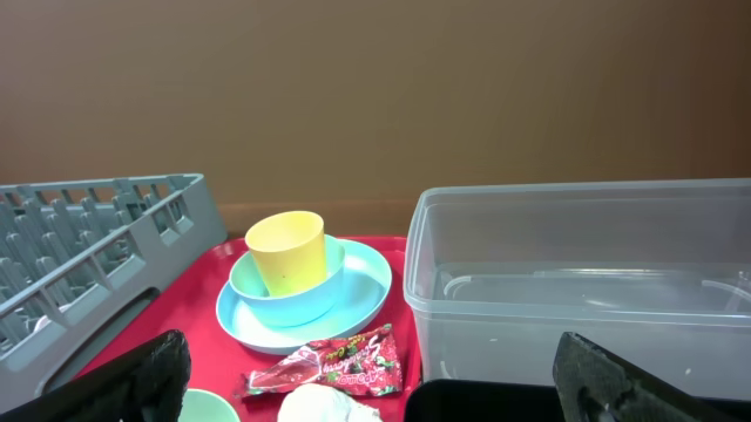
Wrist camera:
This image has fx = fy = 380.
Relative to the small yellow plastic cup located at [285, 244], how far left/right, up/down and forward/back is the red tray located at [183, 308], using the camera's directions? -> left: 128 millimetres, down: 78 millimetres and forward: 65 millimetres
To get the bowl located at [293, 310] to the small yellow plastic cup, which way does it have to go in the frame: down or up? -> up
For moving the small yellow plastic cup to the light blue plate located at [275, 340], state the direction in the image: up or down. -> down
